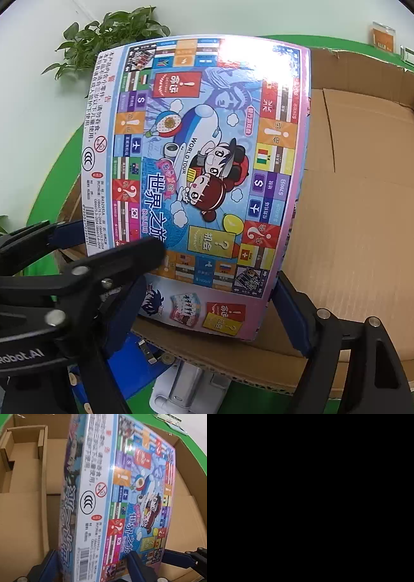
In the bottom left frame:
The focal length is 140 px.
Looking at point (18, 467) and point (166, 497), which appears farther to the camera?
point (18, 467)

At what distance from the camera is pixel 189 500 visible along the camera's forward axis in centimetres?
31.0

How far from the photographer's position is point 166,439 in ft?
1.205

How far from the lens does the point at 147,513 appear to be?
12.1 centimetres

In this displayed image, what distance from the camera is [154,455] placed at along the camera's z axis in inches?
4.89

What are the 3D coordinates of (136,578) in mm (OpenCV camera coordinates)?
(23, 51, 81)

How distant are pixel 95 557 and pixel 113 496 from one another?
0.043m

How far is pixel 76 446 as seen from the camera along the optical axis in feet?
0.287

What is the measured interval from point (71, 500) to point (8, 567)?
0.092 m

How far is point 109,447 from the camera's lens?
0.093 meters

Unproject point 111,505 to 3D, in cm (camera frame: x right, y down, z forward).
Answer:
(0.5, 0.5, 9.7)

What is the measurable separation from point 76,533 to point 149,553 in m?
0.084

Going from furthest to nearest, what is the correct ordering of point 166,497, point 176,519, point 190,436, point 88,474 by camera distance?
point 190,436, point 176,519, point 166,497, point 88,474

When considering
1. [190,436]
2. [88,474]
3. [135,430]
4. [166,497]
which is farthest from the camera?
[190,436]

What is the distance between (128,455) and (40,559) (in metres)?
0.116

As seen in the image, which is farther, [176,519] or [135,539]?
[176,519]

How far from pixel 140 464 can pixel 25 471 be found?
0.153m

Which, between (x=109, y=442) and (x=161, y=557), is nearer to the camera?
(x=109, y=442)

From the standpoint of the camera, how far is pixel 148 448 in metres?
0.119

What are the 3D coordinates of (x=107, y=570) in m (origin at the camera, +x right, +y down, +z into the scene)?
(0.004, 0.054, 0.098)

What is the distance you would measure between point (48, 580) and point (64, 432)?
31.1 cm

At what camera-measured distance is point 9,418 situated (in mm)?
208

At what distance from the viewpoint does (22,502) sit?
0.141 meters
